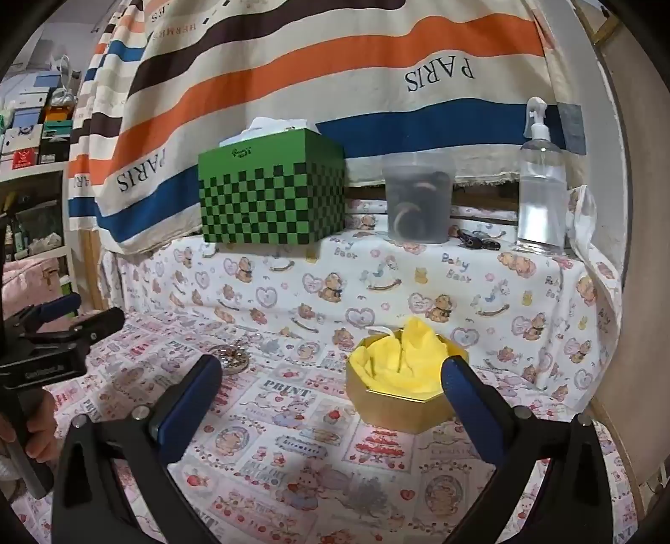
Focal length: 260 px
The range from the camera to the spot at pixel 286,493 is 5.1 inches.
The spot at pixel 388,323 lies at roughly 11.9 inches from the camera.
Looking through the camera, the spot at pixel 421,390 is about 8.7 inches away.
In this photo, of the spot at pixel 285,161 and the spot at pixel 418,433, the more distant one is the spot at pixel 285,161.
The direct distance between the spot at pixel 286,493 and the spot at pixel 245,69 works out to 21.9 inches.
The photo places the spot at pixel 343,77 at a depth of 12.1 inches.
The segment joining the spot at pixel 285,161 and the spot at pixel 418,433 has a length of 11.9 inches.
